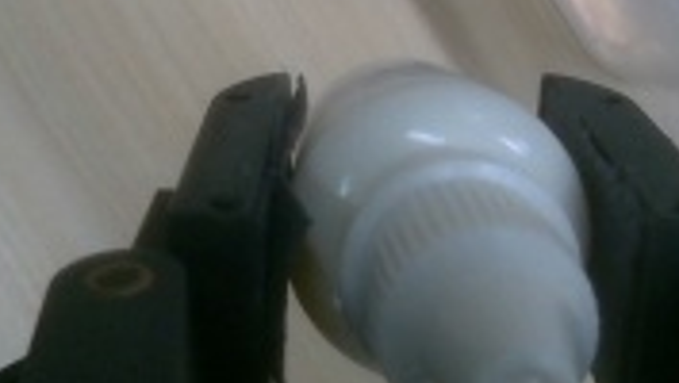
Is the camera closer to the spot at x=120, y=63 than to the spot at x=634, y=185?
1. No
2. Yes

1

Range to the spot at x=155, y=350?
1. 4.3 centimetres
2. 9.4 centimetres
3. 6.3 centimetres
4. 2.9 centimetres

3

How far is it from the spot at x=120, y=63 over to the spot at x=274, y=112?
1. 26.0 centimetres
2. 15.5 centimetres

2

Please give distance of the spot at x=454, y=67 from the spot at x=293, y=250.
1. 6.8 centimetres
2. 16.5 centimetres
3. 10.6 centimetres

2

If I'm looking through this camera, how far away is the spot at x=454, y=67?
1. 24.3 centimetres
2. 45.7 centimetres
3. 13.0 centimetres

1

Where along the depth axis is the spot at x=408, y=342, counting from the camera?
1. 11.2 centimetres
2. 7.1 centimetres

2

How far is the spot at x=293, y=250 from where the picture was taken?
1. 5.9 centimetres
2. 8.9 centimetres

2

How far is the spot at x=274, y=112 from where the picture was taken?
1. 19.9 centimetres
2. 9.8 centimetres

2

